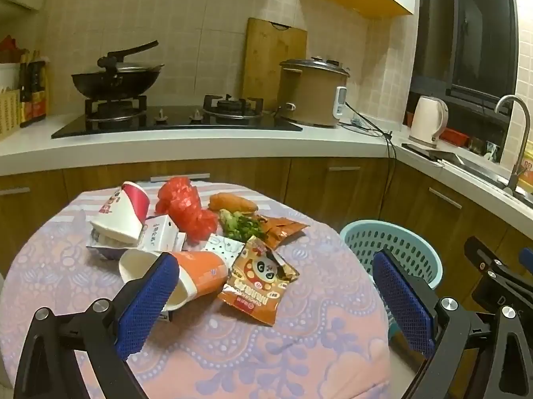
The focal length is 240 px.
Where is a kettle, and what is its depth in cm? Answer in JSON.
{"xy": [429, 123], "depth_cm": 97.4}
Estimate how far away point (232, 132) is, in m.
0.592
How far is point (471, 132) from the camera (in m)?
1.000
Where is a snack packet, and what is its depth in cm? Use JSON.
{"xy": [259, 279], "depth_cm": 30.0}
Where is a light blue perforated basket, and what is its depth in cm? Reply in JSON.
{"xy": [365, 238], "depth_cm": 62.6}
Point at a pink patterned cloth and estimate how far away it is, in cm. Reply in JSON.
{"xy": [222, 375], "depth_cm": 18.6}
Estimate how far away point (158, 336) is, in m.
0.208
